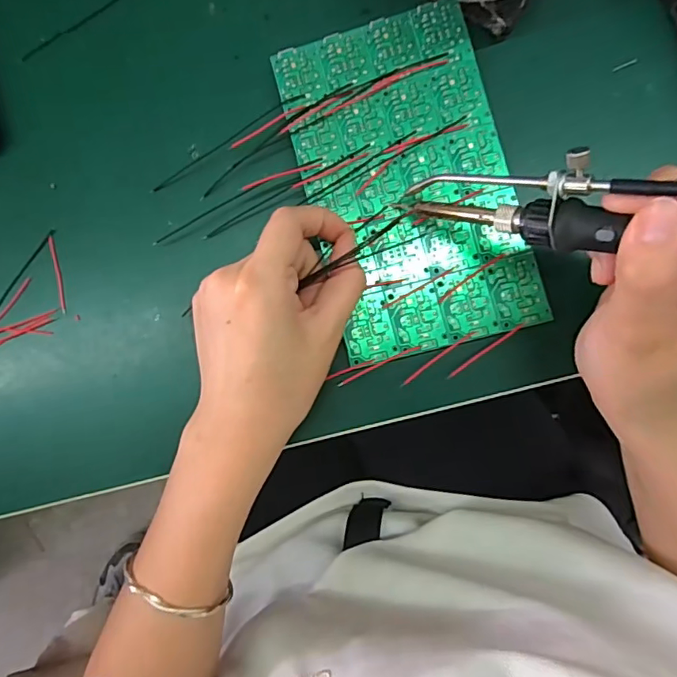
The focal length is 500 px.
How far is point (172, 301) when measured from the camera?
0.276m

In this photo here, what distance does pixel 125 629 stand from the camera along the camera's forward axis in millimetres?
259

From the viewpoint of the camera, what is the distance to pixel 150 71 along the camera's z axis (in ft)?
0.889

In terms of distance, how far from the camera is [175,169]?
27.3cm

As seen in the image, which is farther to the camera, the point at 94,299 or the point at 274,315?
the point at 94,299

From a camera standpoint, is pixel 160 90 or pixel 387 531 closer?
pixel 160 90

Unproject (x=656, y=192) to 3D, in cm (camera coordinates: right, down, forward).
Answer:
(10.6, -5.0, 17.8)

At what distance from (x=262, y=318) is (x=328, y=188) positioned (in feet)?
0.298

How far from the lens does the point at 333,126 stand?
0.848 ft

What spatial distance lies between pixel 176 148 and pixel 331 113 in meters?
0.091

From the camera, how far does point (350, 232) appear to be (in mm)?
253

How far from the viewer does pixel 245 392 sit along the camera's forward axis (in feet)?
0.742

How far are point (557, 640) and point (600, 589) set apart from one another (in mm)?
52

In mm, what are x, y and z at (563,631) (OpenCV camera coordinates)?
(98, 128, 248)

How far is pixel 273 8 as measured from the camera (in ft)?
0.893

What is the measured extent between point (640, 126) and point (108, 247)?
294mm

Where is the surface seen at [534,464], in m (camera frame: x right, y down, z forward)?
(0.157, 0.100, 0.442)

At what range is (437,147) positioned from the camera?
25.9 cm

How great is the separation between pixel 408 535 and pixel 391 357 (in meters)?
0.154

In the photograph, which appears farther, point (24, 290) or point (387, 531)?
point (387, 531)

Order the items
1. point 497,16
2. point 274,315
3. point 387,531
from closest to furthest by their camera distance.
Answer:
point 274,315 < point 497,16 < point 387,531

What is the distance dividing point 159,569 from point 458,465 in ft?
0.826

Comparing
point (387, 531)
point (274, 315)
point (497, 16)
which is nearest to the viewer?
point (274, 315)
